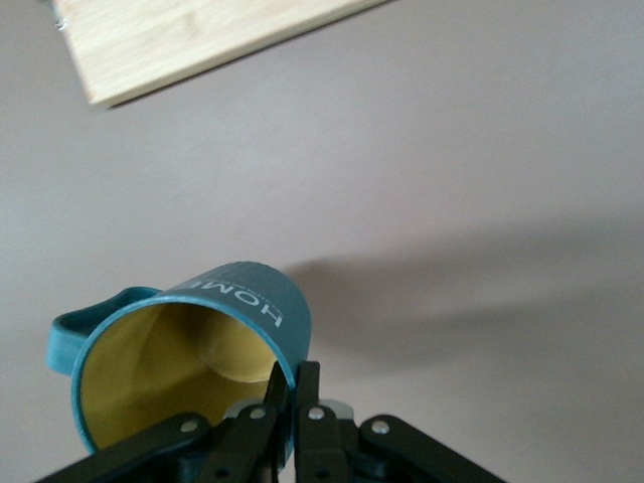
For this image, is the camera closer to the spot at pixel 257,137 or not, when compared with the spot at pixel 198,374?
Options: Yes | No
No
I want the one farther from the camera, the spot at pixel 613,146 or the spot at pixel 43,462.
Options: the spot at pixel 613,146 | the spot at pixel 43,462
the spot at pixel 43,462
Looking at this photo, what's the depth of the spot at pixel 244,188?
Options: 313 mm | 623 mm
313 mm
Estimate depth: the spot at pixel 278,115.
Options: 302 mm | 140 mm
302 mm
